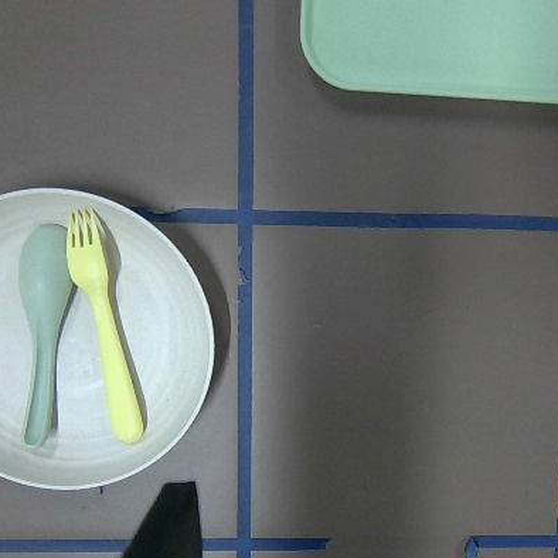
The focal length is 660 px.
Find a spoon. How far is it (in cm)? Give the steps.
Position in the image: (46, 283)
Edge pixels: (43, 225), (50, 419)
Span in the image = sqrt((50 - 43)**2 + (419 - 225)**2) = 194 px
Real span ~ 13.2 cm
Depth = focal length * real span / span in the image = 660 * 13.2 / 194 = 44.9 cm
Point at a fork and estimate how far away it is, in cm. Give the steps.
Position in the image: (87, 262)
Edge pixels: (77, 210), (126, 443)
Span in the image = sqrt((126 - 77)**2 + (443 - 210)**2) = 238 px
Real span ~ 15.8 cm
Depth = focal length * real span / span in the image = 660 * 15.8 / 238 = 43.8 cm
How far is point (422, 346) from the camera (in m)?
0.47
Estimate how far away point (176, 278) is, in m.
0.44
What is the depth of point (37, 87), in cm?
42.6
